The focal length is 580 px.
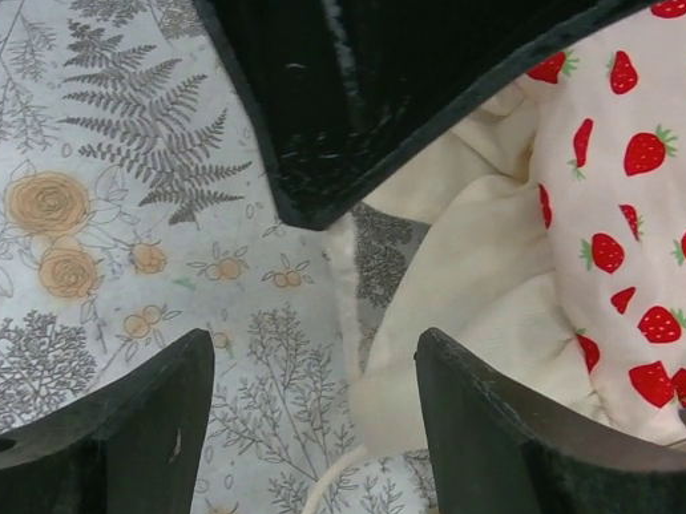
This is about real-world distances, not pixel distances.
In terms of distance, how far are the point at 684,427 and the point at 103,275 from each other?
10.03 inches

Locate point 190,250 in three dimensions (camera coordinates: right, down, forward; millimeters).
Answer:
(-83, -4, 310)

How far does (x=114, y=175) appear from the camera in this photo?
12.30 inches

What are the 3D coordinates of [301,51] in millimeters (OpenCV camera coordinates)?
(-7, -35, 98)

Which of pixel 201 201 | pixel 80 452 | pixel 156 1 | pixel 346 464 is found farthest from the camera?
pixel 156 1

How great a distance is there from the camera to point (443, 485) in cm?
11.7

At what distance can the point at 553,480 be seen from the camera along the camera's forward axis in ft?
0.206

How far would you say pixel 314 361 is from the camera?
0.308 m

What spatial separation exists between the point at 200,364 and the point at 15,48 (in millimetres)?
290

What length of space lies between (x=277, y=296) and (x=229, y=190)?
0.072 meters

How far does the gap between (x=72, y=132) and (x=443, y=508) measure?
0.288 meters

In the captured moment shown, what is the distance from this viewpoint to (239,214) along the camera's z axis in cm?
33.4

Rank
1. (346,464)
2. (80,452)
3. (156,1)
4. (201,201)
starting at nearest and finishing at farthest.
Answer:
(80,452), (346,464), (201,201), (156,1)

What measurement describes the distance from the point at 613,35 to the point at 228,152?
21.8 cm

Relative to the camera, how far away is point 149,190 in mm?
317

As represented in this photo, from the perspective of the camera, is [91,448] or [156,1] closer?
[91,448]

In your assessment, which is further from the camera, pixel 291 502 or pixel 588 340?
pixel 291 502

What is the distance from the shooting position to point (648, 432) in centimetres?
19.4

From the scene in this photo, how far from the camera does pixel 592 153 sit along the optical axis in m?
0.218

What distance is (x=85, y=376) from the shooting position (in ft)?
0.840

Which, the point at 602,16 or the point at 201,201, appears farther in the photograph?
the point at 201,201

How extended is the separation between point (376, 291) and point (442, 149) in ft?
0.387

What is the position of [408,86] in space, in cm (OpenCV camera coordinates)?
(1.1, -2.8, 9.6)
